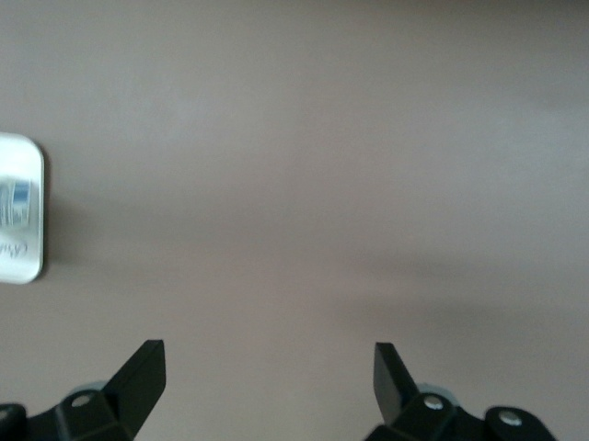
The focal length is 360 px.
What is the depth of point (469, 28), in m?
0.48
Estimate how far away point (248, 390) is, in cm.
57.8
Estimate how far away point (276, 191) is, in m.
0.53
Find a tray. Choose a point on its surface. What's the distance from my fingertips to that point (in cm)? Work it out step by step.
Where the fingertips would meet: at (273, 351), depth ≈ 16.4 cm
Tray: at (28, 265), depth ≈ 54.2 cm
Ahead = object depth − fingertip depth = 54.2 − 16.4 = 37.8 cm
Right of the fingertips ≈ -40.2 cm
Down from the fingertips ≈ 0.8 cm
Total distance = √(ahead² + right² + down²) = √(37.8² + (-40.2)² + 0.8²) = 55.2 cm
